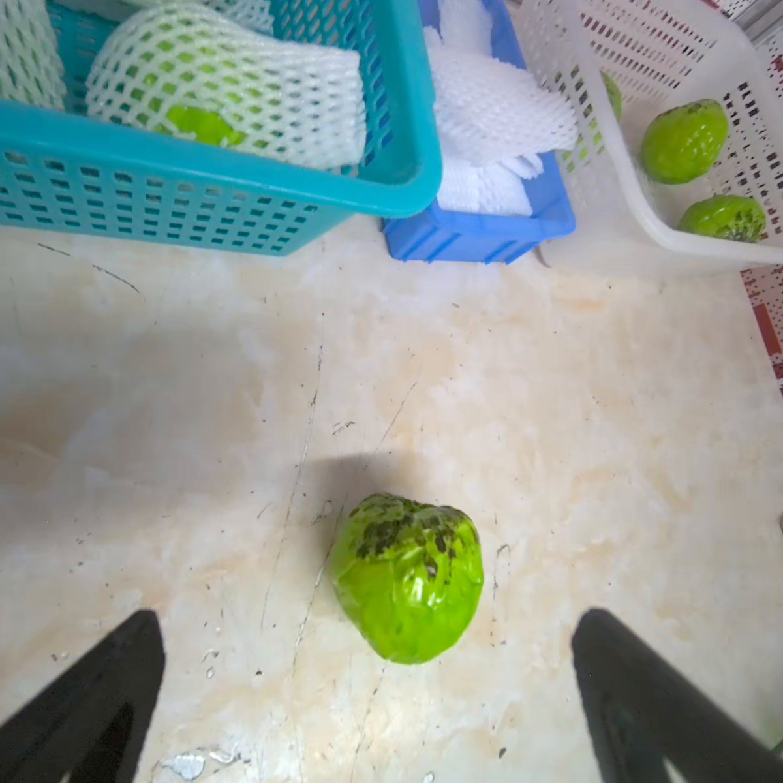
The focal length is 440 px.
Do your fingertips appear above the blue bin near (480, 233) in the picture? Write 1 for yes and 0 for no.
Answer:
0
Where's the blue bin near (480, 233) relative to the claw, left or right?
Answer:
right
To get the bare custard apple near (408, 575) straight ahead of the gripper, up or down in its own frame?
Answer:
down
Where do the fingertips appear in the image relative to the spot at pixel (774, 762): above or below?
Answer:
above
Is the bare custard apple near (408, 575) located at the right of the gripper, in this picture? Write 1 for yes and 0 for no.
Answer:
1
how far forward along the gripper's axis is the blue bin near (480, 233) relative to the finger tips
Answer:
22.1 centimetres
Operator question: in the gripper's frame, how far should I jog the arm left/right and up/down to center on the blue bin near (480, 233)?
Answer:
right 7.0 centimetres, then up 4.4 centimetres
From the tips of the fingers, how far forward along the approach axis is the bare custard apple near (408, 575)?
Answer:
6.6 centimetres
